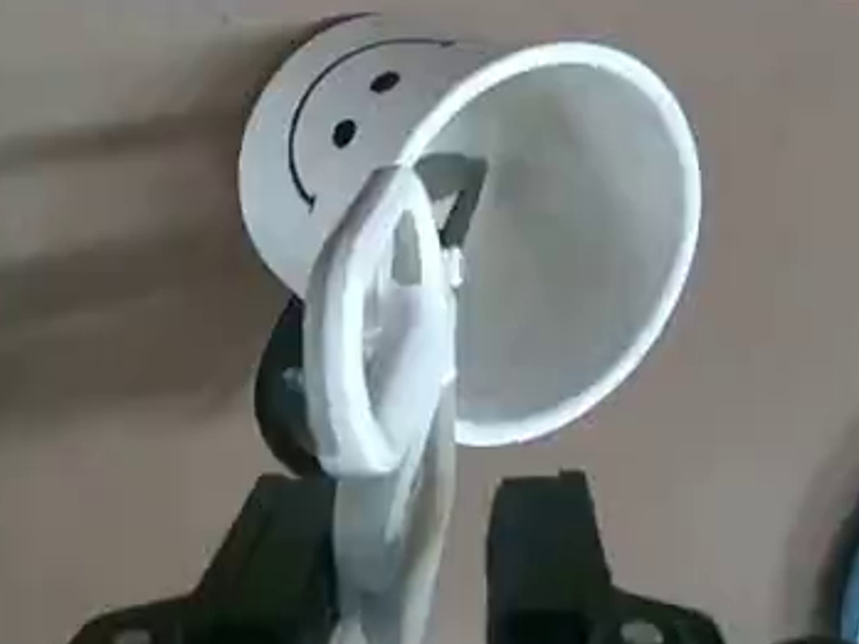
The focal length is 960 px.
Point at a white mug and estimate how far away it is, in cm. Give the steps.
Pixel: (581, 240)
Opposite edges: (314, 37), (652, 344)
Size in pixels = √((652 - 314)² + (344 - 37)²) = 457 px
True size ≈ 12.1 cm
Depth = focal length × true size / size in pixels = 960 × 12.1 / 457 = 25.4 cm
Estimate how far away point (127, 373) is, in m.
0.262
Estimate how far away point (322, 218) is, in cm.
21.3
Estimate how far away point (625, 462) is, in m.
0.393
